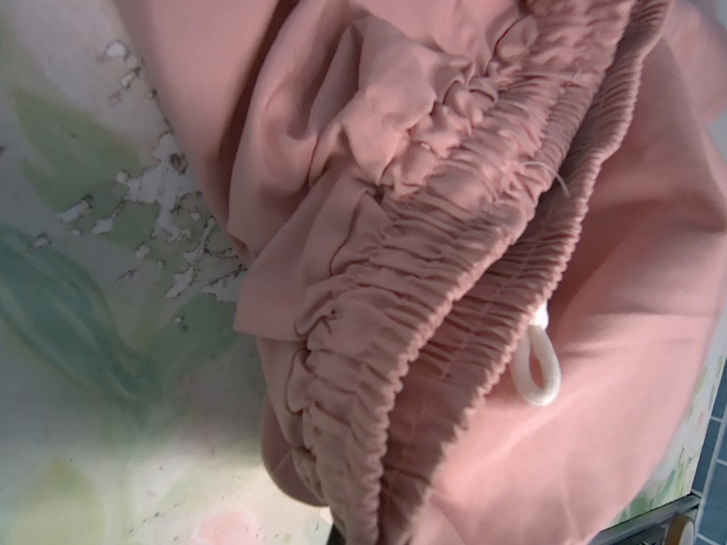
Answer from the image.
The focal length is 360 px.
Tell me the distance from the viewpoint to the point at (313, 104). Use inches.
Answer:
around 4.3 in
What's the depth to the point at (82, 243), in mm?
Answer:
around 106 mm
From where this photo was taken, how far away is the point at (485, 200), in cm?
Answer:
around 9.1 cm
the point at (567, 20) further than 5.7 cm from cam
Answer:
yes
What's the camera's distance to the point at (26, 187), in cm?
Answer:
around 9.9 cm
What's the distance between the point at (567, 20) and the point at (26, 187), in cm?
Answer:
around 16.6 cm
